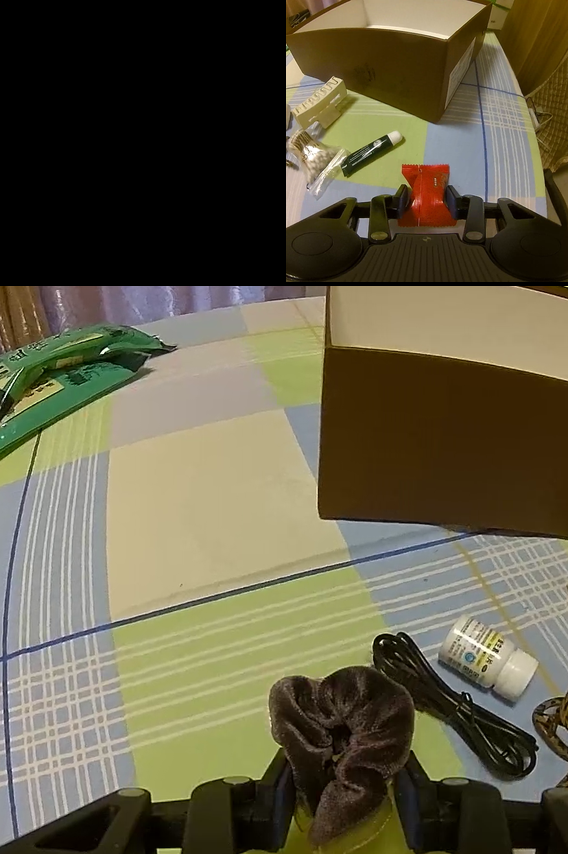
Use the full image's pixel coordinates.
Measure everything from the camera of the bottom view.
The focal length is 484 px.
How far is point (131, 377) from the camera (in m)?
0.373
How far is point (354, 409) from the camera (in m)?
0.223
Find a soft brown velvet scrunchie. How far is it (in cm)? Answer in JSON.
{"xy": [341, 733], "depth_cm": 13.8}
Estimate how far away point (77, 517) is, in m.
0.282
